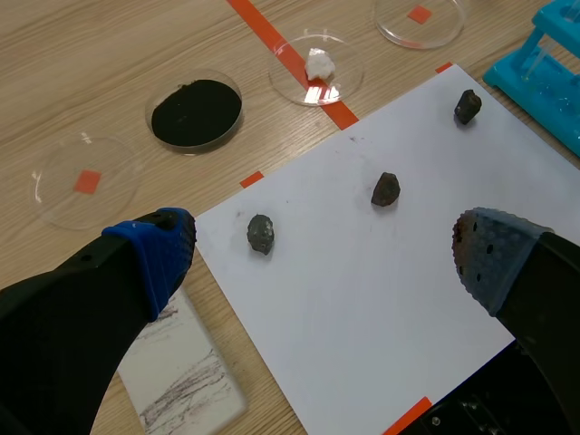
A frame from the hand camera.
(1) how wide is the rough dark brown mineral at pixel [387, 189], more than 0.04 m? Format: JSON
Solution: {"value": false}
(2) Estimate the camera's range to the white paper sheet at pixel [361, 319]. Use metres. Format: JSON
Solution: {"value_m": 0.25}
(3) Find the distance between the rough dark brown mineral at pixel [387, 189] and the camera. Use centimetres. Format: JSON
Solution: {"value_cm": 27}
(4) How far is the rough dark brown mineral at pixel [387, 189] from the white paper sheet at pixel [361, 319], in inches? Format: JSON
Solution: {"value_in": 4}
